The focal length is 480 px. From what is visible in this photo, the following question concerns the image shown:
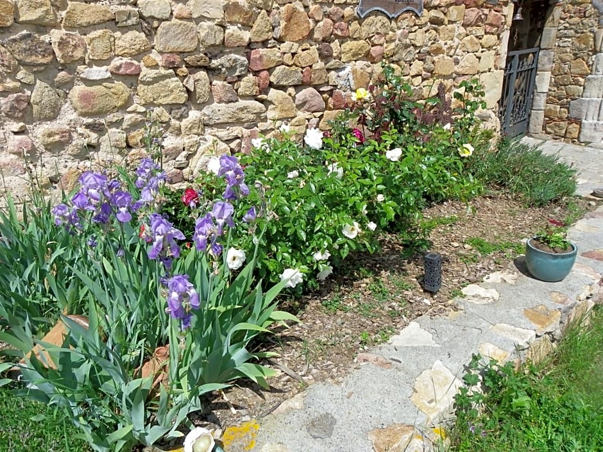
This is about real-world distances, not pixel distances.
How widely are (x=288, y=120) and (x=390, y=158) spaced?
4.19 ft

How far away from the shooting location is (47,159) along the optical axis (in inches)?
117

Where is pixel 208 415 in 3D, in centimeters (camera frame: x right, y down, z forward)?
(-41, 85, 212)

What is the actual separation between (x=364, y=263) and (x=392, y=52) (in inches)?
92.8

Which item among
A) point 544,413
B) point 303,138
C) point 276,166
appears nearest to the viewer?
point 544,413

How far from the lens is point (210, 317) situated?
6.57 ft

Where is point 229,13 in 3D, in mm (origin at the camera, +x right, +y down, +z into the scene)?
(-520, -1534, 3422)

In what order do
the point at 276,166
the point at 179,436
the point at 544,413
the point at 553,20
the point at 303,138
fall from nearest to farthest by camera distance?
1. the point at 179,436
2. the point at 544,413
3. the point at 276,166
4. the point at 303,138
5. the point at 553,20

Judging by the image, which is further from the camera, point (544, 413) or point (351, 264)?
point (351, 264)

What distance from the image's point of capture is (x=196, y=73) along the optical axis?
342cm

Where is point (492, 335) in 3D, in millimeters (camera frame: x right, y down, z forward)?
(1094, 629, 2723)

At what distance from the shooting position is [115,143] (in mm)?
3215

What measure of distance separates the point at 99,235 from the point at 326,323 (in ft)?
4.49

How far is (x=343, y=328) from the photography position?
2.76 metres

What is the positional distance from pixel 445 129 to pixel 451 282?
1736mm

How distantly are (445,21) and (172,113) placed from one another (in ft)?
10.8

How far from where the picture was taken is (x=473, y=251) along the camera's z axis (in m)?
3.82

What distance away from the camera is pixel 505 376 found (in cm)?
240

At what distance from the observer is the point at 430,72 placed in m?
5.16

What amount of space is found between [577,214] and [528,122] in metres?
3.96

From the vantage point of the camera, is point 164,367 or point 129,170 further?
point 129,170

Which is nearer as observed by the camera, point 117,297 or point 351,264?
point 117,297

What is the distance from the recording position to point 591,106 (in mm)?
7289
